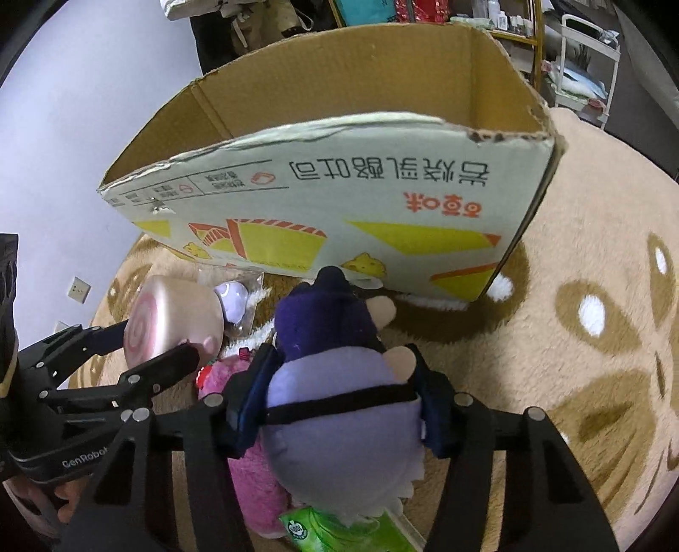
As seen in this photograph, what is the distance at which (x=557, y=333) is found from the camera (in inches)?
4.37

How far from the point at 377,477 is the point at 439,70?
0.224 meters

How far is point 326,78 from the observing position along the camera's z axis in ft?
0.512

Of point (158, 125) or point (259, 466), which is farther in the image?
point (158, 125)

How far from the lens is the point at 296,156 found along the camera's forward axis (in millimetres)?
67

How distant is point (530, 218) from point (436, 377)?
6.6cm

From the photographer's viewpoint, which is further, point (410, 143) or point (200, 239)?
point (200, 239)

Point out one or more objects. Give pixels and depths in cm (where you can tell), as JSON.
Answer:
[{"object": "green packet", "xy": [339, 530]}, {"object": "purple plush doll", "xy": [339, 382], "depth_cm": 8.2}]

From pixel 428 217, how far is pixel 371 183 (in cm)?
2.2

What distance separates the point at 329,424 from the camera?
74 mm

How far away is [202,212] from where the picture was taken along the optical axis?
11.3 cm

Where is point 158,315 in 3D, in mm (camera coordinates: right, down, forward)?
(-99, 19, 120)

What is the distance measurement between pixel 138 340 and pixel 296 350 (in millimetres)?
115

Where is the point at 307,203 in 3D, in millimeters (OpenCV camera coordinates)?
(-11, -28, 89)

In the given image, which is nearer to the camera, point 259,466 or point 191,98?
point 259,466

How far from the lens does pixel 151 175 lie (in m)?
0.087

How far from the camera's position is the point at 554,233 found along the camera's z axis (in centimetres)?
13.4

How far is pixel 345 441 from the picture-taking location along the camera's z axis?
2.82 inches
